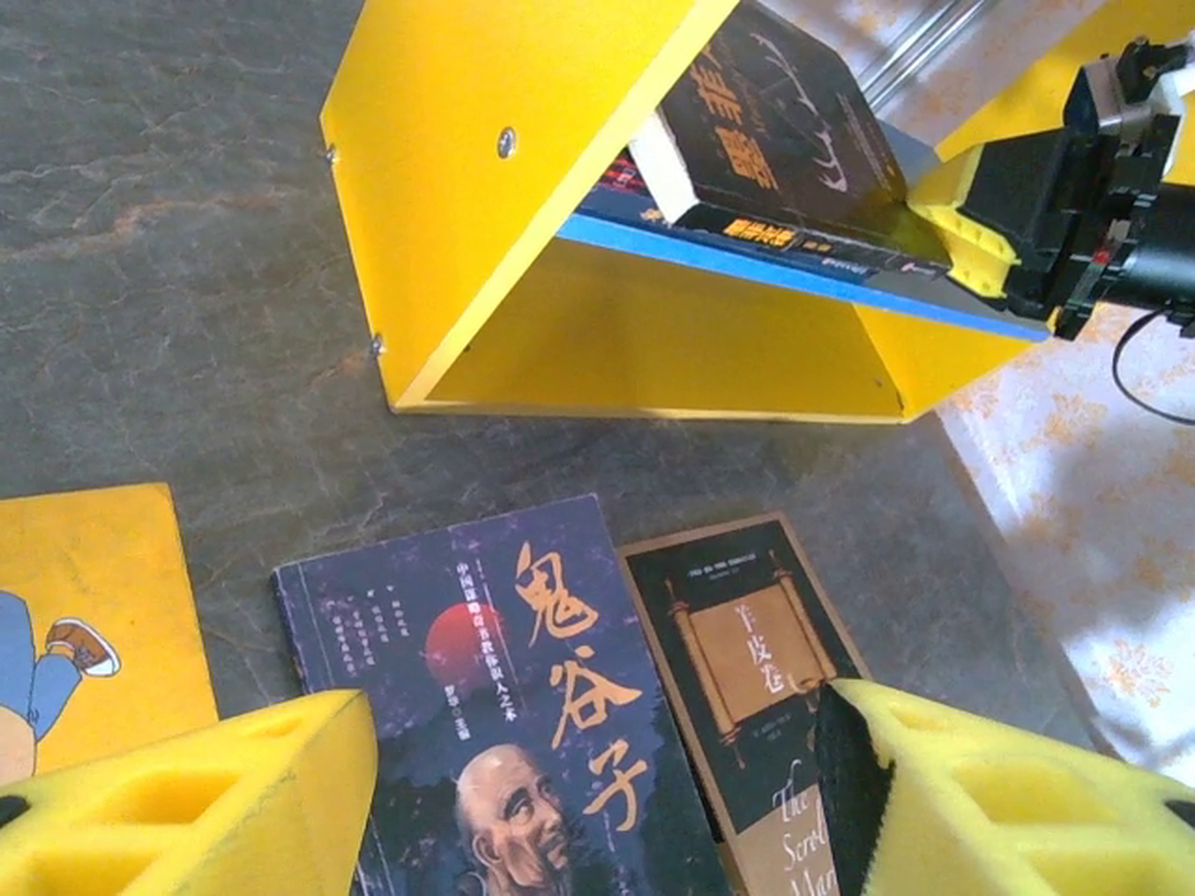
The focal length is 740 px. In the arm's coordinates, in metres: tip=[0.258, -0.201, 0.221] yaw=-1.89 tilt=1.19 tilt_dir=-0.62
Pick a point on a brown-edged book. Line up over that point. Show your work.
Brown-edged book: pixel (744, 630)
Where the gripper would land: (216, 879)
Error right in the image ≈ 0.233 m
Error up in the image ≈ 0.134 m
Image right, in the arm's axes = (cos(yaw), sin(yaw)) = (cos(-1.89), sin(-1.89)) = (-0.314, -0.949)
Image up, in the arm's axes = (-sin(yaw), cos(yaw)) = (0.949, -0.314)
Move = error right × image right + error up × image up = 0.233 × (-0.314, -0.949) + 0.134 × (0.949, -0.314) = (0.054, -0.263) m
New position = tip + move = (0.258, -0.201) + (0.054, -0.263) = (0.312, -0.464) m
Length of the move = √(0.054² + (-0.263)²) = 0.268 m
Lined up already (within 0.02 m)? 0.268 ≥ 0.02, so no
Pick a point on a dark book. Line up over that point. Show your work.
Dark book: pixel (533, 773)
Where the gripper would land: (216, 879)
Error right in the image ≈ 0.105 m
Error up in the image ≈ 0.043 m
Image right, in the arm's axes = (cos(yaw), sin(yaw)) = (cos(-1.89), sin(-1.89)) = (-0.314, -0.949)
Image up, in the arm's axes = (-sin(yaw), cos(yaw)) = (0.949, -0.314)
Move = error right × image right + error up × image up = 0.105 × (-0.314, -0.949) + 0.043 × (0.949, -0.314) = (0.008, -0.113) m
New position = tip + move = (0.258, -0.201) + (0.008, -0.113) = (0.266, -0.314) m
Length of the move = √(0.008² + (-0.113)²) = 0.113 m
Lined up already (within 0.02 m)? 0.113 ≥ 0.02, so no
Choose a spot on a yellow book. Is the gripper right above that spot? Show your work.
Yellow book: pixel (101, 644)
Where the gripper would land: (216, 879)
Error right in the image ≈ -0.055 m
Error up in the image ≈ 0.060 m
Image right, in the arm's axes = (cos(yaw), sin(yaw)) = (cos(-1.89), sin(-1.89)) = (-0.314, -0.949)
Image up, in the arm's axes = (-sin(yaw), cos(yaw)) = (0.949, -0.314)
Move = error right × image right + error up × image up = -0.055 × (-0.314, -0.949) + 0.060 × (0.949, -0.314) = (0.074, 0.033) m
New position = tip + move = (0.258, -0.201) + (0.074, 0.033) = (0.332, -0.168) m
Length of the move = √(0.074² + 0.033²) = 0.081 m
Lined up (within 0.02 m)? 0.081 ≥ 0.02, so no
